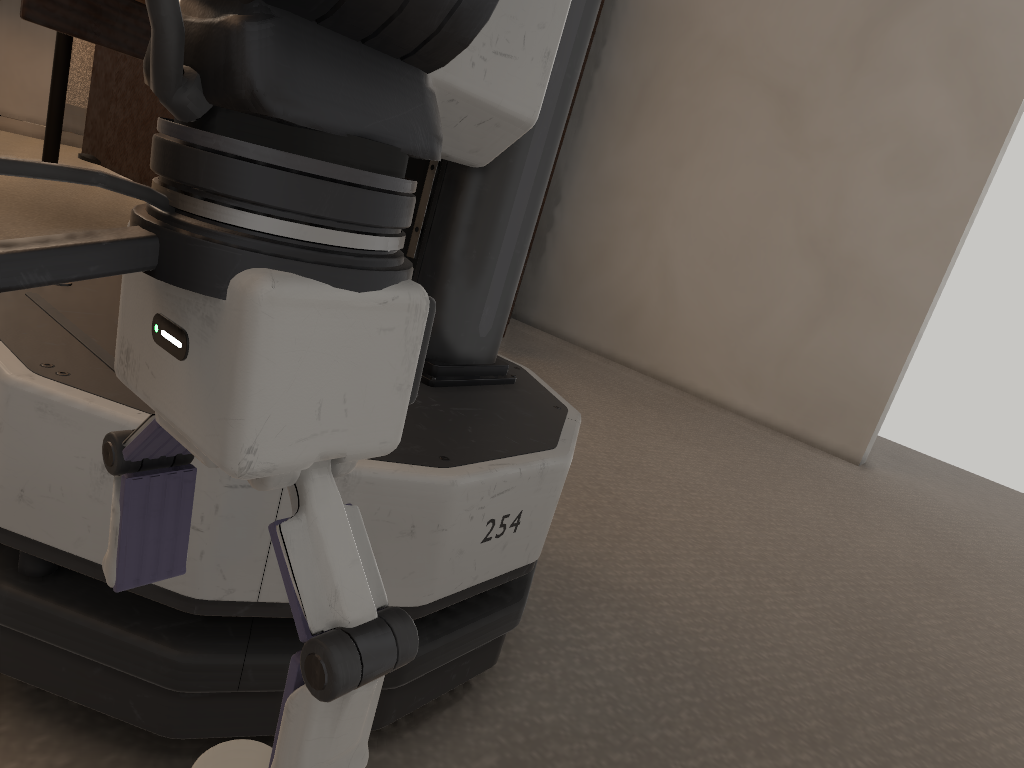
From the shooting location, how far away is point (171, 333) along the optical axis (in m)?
0.167

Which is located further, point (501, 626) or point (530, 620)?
point (530, 620)

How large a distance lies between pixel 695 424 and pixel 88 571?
1727 millimetres

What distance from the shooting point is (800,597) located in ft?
3.482

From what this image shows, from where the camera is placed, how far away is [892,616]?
43.05 inches

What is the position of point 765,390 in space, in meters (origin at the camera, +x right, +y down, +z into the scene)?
(0.823, 0.021, 2.232)

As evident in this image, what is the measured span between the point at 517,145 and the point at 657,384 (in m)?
1.838

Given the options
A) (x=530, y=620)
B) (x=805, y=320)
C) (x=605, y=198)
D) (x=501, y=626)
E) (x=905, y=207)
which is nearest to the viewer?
(x=501, y=626)

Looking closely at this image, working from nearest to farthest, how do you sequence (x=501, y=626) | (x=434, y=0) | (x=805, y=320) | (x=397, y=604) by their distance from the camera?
(x=434, y=0) < (x=397, y=604) < (x=501, y=626) < (x=805, y=320)

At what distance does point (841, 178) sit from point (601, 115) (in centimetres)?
91.2

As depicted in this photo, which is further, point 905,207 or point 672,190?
point 672,190

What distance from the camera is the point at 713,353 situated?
2335 millimetres

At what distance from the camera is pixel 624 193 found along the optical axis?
8.288ft

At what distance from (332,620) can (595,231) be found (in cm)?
254.5

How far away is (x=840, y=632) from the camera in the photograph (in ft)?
3.240

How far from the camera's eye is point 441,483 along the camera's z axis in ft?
1.525

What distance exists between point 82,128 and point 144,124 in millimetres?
1262

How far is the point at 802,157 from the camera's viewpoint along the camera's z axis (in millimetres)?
2147

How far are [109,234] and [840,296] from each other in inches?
88.04

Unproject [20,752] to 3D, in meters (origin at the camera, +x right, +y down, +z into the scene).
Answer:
(-0.332, 0.249, 0.465)

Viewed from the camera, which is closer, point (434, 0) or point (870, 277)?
point (434, 0)

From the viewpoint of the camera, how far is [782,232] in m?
2.189

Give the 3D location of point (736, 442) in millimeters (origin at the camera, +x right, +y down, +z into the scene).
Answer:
(623, 162, 1909)
